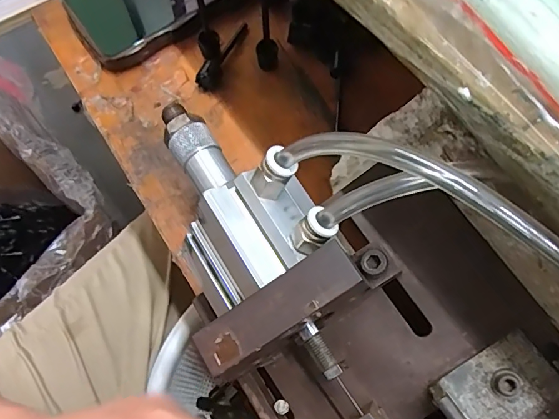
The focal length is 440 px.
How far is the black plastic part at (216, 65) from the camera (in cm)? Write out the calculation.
Endpoints: (242, 24), (205, 92)
True size ≈ 5.6 cm
Size in the image = √((242 − 205)² + (92 − 24)²) = 77 px
Distance = focal length × true size ÷ size in the image = 440 × 5.6 ÷ 77 = 32.0 cm
